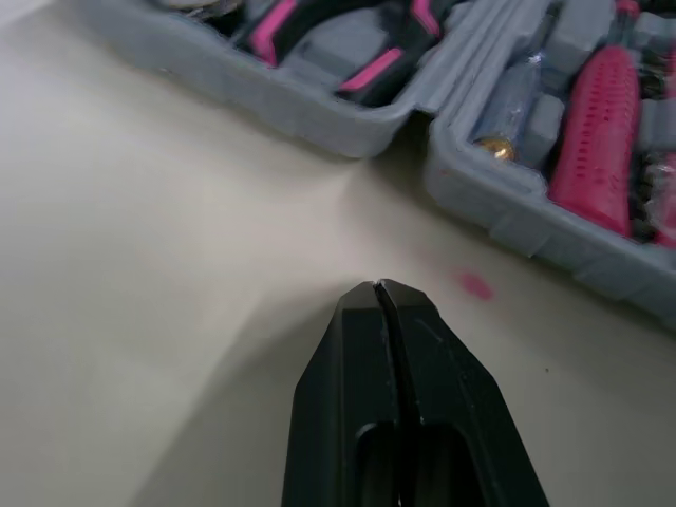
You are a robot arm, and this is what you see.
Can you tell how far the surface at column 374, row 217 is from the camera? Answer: approx. 0.113m
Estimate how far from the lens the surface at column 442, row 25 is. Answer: approx. 0.141m
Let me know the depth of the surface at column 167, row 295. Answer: approx. 0.093m
